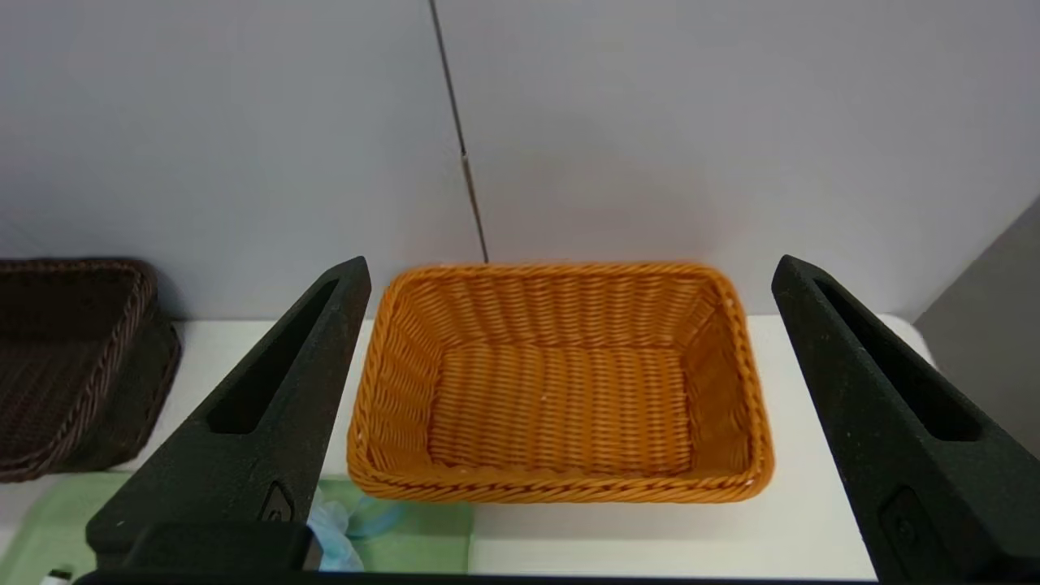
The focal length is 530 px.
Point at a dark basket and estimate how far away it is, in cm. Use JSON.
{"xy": [88, 335], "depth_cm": 54.3}
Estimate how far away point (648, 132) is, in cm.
35.2
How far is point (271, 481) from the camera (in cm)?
7.2
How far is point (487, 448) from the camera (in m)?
0.45
